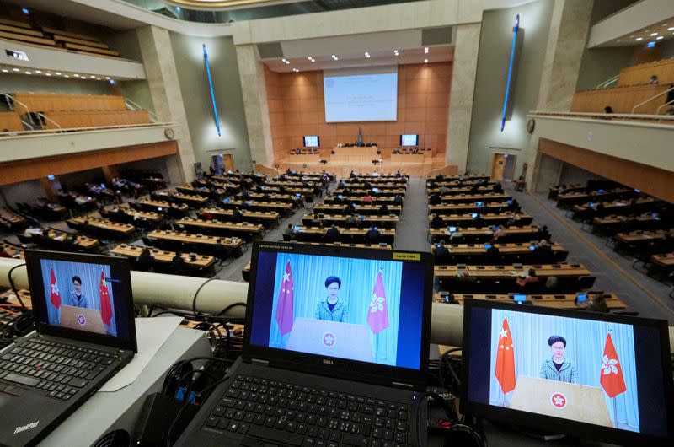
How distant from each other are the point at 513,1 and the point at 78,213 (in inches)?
860

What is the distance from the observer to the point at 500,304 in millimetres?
1018

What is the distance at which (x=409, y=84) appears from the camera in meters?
20.2

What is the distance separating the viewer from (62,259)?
132 cm

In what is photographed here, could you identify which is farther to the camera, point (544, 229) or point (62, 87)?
point (62, 87)

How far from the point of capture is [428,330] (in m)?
1.03

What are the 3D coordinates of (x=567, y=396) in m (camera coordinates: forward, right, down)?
(0.92, 0.70, 0.53)

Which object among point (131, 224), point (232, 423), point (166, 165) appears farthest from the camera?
point (166, 165)

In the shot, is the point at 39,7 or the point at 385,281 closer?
the point at 385,281

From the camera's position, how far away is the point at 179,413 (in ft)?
3.26

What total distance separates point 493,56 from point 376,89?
283 inches

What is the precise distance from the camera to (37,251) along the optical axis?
1301 millimetres

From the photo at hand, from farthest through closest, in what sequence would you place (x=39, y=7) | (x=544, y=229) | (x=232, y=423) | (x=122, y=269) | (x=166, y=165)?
(x=166, y=165) → (x=39, y=7) → (x=544, y=229) → (x=122, y=269) → (x=232, y=423)

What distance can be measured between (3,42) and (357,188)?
1411 cm

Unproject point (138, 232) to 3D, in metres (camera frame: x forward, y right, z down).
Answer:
(10.70, -7.04, 0.31)

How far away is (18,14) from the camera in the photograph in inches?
506

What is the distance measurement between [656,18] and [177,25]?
20.4 metres

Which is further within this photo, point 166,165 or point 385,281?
point 166,165

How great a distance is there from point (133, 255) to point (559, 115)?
15.3m

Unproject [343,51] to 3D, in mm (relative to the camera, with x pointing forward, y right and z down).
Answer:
(17078, 358, -9701)

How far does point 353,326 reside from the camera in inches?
42.9

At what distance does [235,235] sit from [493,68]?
15.4m

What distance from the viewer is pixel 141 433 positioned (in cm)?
92
